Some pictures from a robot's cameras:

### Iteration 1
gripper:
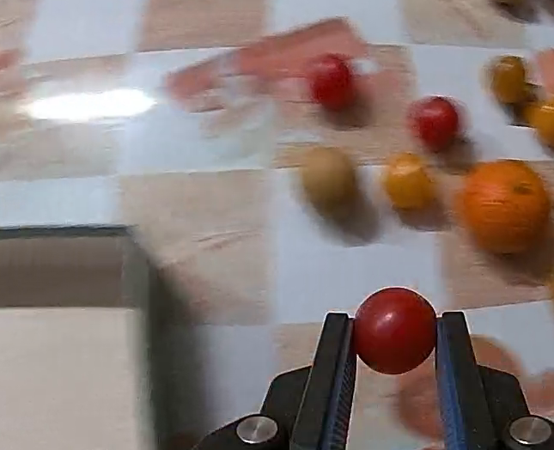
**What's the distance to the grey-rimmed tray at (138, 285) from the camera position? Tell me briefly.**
That's 17.4 centimetres.

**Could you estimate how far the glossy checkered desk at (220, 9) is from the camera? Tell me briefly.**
24.9 centimetres.


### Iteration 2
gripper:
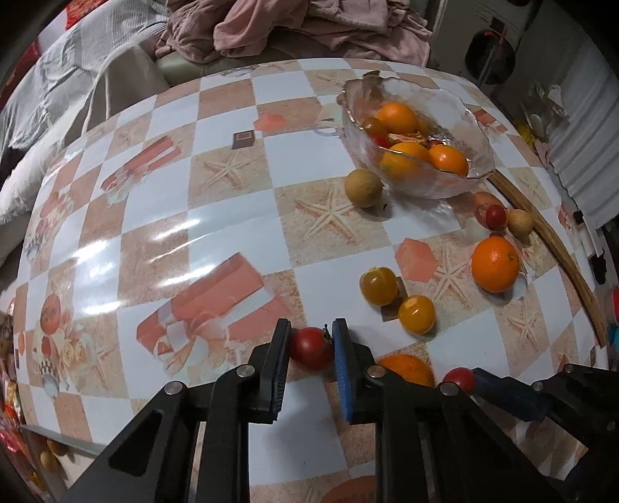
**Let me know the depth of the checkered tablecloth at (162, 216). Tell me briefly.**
Maybe 15.4 centimetres.

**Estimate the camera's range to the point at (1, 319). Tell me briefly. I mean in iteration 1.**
Its depth is about 19.6 centimetres.

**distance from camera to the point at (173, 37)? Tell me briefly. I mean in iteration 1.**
About 24.3 centimetres from the camera.

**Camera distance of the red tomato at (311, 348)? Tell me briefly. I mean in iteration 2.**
That's 10.7 centimetres.

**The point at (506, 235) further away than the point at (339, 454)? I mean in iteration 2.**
yes

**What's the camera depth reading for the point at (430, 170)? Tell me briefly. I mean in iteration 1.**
It's 21.3 centimetres away.

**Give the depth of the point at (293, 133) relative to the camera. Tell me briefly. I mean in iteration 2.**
It's roughly 18.7 centimetres from the lens.

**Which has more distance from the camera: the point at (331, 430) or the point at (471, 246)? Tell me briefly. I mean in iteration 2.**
That's the point at (471, 246).

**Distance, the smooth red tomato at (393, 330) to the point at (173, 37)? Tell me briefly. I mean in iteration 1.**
Around 19.0 centimetres.

